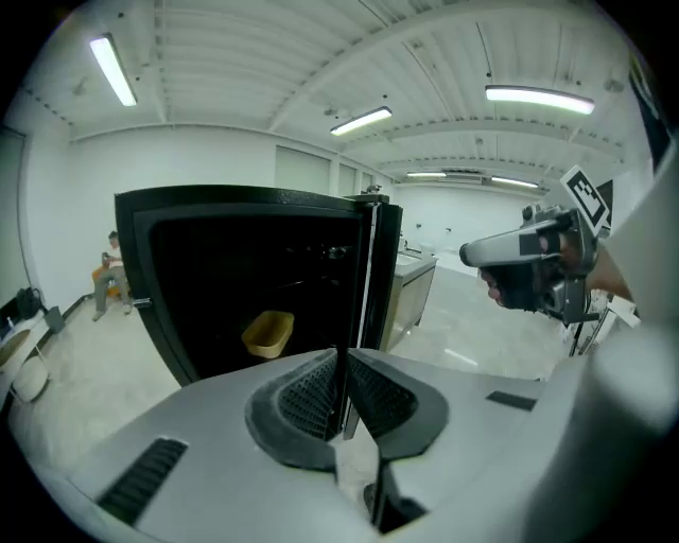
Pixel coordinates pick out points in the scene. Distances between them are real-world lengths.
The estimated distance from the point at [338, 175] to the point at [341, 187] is 0.34 m.
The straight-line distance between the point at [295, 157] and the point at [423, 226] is 4.42 m.
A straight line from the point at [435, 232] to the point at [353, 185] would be 3.07 m long.
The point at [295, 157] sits 3.22 m from the camera.
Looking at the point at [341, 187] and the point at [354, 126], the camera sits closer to the point at [354, 126].
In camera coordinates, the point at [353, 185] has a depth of 4.58 m.
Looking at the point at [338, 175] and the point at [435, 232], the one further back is the point at [435, 232].
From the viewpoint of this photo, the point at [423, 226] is 4.98 m away.
